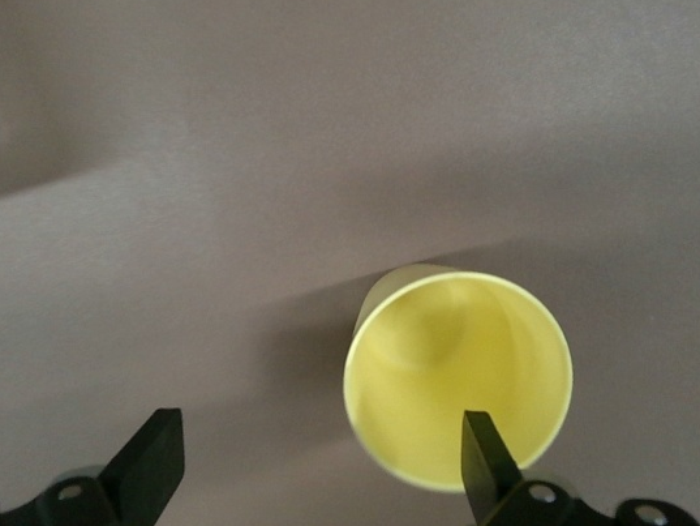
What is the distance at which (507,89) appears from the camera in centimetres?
23.5

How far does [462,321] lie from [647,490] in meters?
0.142

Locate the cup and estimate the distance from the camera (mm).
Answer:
(454, 371), 237 mm

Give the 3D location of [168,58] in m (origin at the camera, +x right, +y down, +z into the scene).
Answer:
(-0.083, -0.093, 0.228)

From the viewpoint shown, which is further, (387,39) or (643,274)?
(643,274)

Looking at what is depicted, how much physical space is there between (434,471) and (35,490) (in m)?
0.207

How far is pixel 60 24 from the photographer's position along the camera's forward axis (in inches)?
8.81

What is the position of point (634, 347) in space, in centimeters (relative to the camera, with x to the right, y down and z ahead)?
(14.5, 4.3, 25.7)

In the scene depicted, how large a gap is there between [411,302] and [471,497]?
11.4 cm

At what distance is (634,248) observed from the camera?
249mm

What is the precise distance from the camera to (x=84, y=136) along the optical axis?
0.232 meters

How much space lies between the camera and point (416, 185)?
0.789ft

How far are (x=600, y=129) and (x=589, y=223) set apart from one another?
0.045m

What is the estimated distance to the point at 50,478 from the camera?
254 millimetres

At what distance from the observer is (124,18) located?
22.5 centimetres

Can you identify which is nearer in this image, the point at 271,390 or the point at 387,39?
the point at 387,39

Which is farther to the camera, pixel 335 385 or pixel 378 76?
pixel 335 385

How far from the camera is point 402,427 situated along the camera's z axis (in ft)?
0.660
